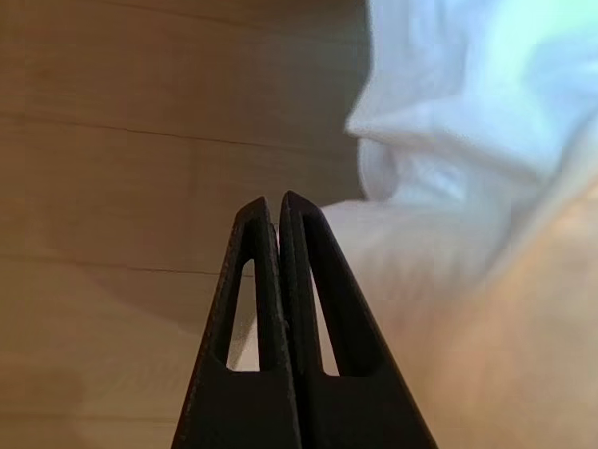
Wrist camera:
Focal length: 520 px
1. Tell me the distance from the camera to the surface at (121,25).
about 76.2 centimetres
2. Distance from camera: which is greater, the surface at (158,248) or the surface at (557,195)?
the surface at (158,248)
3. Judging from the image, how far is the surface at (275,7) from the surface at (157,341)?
about 56.0 centimetres
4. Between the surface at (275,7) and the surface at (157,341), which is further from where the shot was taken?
the surface at (275,7)
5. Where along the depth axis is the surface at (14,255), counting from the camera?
about 64.4 centimetres
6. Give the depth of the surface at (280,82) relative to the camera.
about 82.9 centimetres
